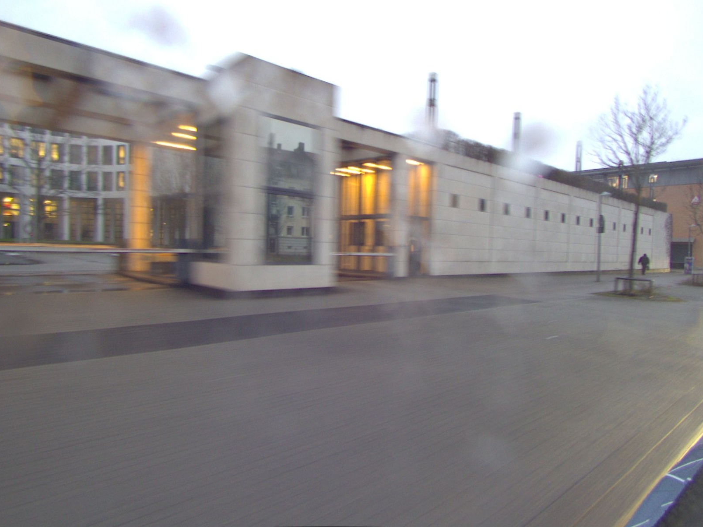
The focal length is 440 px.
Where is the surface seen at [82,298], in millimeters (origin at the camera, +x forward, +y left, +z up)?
(8892, 5640, -716)

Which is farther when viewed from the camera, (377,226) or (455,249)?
(455,249)

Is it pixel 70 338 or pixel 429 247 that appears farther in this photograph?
pixel 429 247

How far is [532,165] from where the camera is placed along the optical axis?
85.2ft

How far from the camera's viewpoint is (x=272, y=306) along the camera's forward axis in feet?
29.3

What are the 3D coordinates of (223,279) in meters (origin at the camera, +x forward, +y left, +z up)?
(10.69, 3.17, -0.40)

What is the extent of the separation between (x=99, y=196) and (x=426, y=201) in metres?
57.2

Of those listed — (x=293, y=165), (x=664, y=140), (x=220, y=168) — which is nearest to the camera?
(x=220, y=168)

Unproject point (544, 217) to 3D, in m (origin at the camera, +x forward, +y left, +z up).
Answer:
(26.28, -11.33, 2.62)

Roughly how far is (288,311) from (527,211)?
65.2 ft

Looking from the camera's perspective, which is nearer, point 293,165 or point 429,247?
point 293,165

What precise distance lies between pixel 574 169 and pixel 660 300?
58.5 ft

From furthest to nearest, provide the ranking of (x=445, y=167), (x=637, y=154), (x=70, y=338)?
(x=445, y=167) > (x=637, y=154) > (x=70, y=338)

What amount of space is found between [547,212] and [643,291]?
1091 centimetres

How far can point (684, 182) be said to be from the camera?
60526 millimetres

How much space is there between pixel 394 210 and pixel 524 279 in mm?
7295

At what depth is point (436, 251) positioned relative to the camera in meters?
19.3

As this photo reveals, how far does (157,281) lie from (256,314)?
586 centimetres

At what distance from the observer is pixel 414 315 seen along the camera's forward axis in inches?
355

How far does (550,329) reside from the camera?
8.27 metres

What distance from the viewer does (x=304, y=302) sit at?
9.87 m

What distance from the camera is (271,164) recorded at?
10.6 m

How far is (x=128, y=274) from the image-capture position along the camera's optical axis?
14.6 meters
